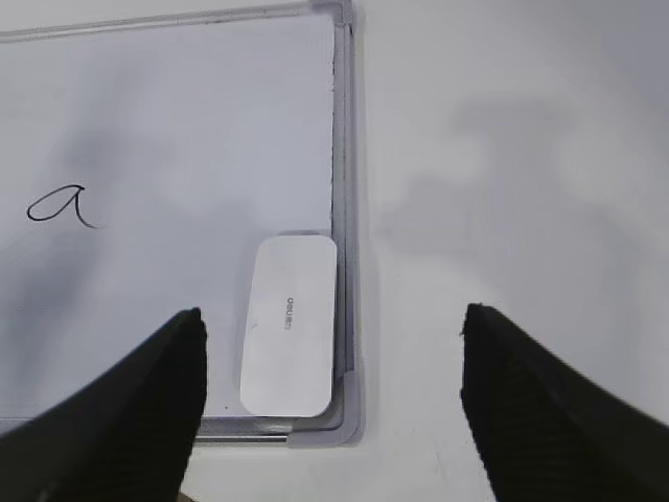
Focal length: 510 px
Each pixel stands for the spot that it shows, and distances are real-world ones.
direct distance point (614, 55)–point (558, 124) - 10.1cm
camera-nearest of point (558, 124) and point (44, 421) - point (44, 421)
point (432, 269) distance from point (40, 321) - 30.6cm
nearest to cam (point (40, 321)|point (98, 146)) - point (40, 321)
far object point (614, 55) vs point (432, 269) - point (614, 55)
